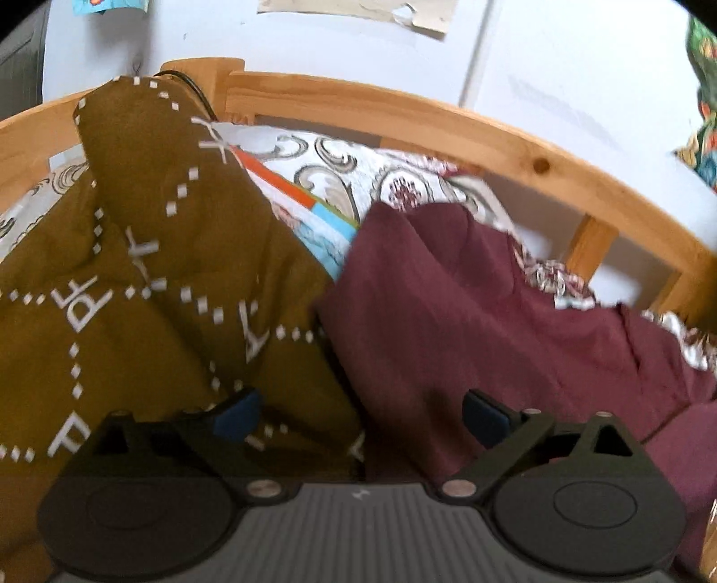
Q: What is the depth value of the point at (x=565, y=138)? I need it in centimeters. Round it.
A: 32 cm
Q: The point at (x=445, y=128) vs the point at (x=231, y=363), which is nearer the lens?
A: the point at (x=231, y=363)
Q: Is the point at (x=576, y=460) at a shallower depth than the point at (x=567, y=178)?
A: yes
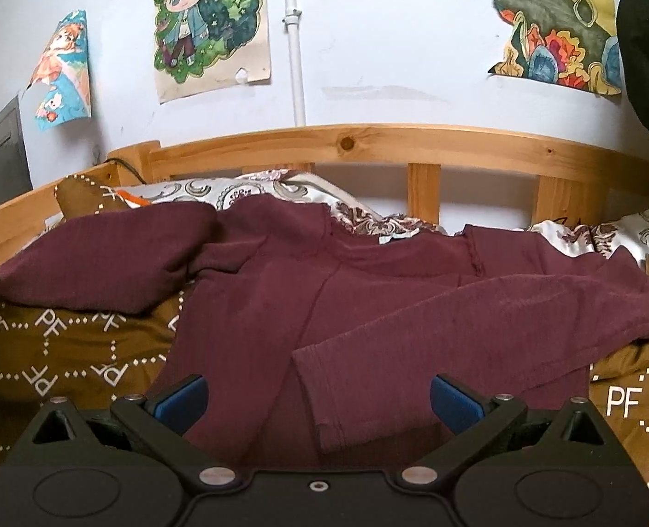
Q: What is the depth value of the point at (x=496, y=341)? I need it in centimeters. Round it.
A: 23 cm
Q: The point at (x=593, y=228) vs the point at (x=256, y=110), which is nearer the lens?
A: the point at (x=593, y=228)
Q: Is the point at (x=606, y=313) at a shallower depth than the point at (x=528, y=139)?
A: yes
